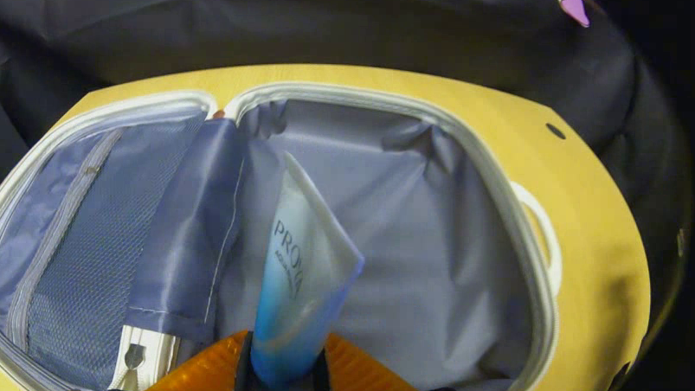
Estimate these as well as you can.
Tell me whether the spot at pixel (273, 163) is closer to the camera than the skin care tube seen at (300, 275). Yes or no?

no

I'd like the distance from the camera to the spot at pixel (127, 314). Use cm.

approximately 7.6 cm

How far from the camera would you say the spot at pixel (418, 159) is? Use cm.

approximately 26.6 cm

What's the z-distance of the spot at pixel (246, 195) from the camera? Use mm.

approximately 197 mm

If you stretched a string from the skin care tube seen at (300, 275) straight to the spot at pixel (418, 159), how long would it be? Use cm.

approximately 21.4 cm

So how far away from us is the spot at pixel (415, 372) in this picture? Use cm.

approximately 14.0 cm

